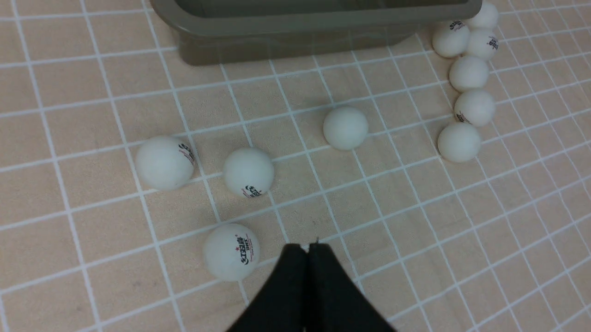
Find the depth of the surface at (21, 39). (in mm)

About 320 mm

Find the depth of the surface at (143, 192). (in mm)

About 314 mm

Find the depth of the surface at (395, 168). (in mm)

About 412 mm

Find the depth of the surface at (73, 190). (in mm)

About 297 mm

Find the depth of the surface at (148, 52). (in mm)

About 354 mm

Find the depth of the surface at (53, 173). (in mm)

About 296 mm

